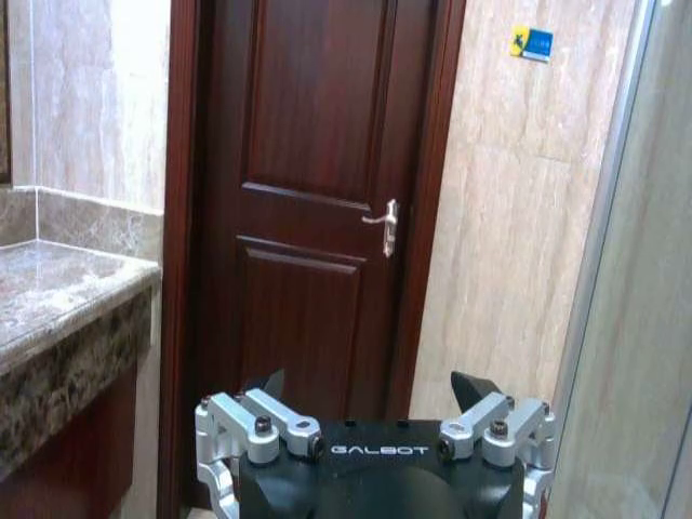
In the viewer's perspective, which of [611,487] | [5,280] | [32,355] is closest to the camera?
[32,355]

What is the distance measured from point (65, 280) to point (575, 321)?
1426 mm

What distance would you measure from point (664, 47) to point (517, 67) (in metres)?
0.399

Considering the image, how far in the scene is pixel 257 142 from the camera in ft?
3.706

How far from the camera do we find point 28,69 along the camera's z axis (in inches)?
38.80

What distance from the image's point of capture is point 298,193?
1.154m

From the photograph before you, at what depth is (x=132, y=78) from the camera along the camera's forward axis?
1008 mm

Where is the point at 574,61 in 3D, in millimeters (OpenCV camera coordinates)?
(669, -457, 1044)

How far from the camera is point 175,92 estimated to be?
99.7 cm

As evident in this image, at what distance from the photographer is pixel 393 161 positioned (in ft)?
3.779

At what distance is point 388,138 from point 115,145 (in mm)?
824

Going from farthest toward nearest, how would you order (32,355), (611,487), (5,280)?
(611,487) > (5,280) > (32,355)

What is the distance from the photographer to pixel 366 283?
1197 mm

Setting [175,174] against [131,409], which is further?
[131,409]

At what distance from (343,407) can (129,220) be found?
81.9cm

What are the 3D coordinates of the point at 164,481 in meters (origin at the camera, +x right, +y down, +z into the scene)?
(-0.609, 0.533, 1.150)

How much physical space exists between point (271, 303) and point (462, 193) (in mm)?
674

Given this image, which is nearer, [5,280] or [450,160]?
[5,280]

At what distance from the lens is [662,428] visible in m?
0.833

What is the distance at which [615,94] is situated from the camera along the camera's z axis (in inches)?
41.71

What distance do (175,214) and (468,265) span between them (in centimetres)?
89.9

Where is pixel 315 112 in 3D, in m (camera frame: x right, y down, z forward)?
(-0.113, -0.366, 1.126)

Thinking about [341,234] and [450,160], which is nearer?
[450,160]
